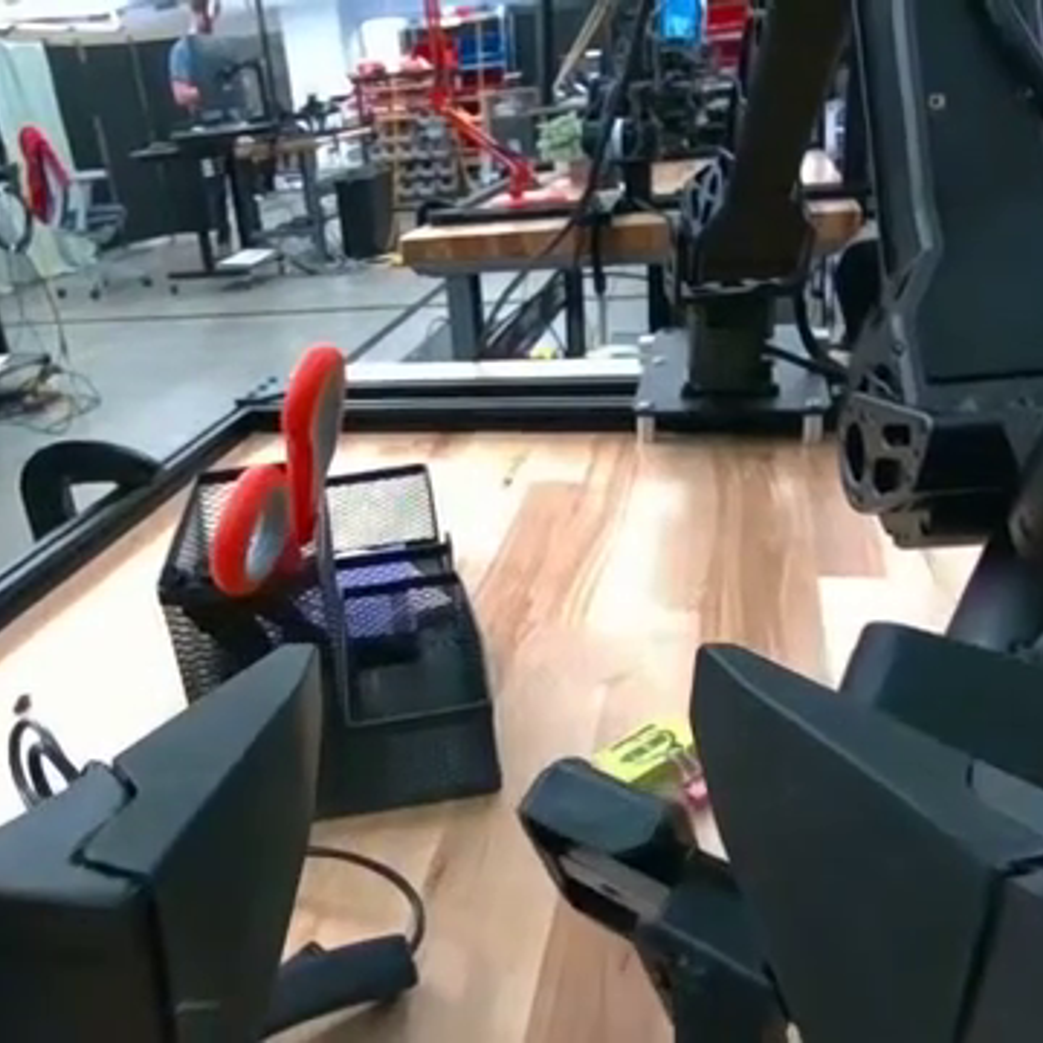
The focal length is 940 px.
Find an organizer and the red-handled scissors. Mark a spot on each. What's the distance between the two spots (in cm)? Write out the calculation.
Organizer: pixel (375, 606), depth ≈ 43.0 cm
Red-handled scissors: pixel (270, 508), depth ≈ 27.3 cm
Offset across the image ≈ 4.6 cm
Depth offset = 43.0 - 27.3 = 15.7 cm
Distance = sqrt(offset across the image^2 + depth offset^2) = sqrt(4.6^2 + 15.7^2) = 16.4 cm
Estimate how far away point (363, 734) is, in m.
0.329
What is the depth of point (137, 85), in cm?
515.4
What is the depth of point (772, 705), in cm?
8.7
